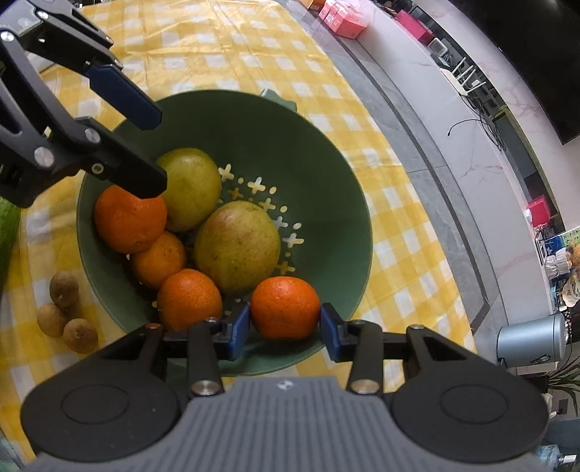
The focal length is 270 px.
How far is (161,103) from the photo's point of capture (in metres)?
0.16

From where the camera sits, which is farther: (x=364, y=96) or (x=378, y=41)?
(x=378, y=41)

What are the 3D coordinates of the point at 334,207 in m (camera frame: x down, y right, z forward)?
(-0.030, 0.039, 0.217)

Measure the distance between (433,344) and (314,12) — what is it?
6.873 ft

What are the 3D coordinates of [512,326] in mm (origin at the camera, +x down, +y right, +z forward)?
(445, 1237, 1048)

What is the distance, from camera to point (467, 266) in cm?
107.8

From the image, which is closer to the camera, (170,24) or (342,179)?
(342,179)

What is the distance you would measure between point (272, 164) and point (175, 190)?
101mm

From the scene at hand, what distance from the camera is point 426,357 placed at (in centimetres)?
6.5

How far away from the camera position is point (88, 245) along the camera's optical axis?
11.9 centimetres

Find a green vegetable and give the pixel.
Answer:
(7, 236)

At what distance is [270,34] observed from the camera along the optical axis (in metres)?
0.37

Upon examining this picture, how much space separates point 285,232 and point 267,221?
0.228ft

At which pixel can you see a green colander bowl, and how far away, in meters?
(290, 145), 0.219 meters

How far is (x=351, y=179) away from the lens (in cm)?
20.3

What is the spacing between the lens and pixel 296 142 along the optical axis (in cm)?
21.5

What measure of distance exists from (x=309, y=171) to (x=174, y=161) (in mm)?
110

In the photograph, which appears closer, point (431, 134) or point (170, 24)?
point (170, 24)

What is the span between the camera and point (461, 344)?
31.8cm
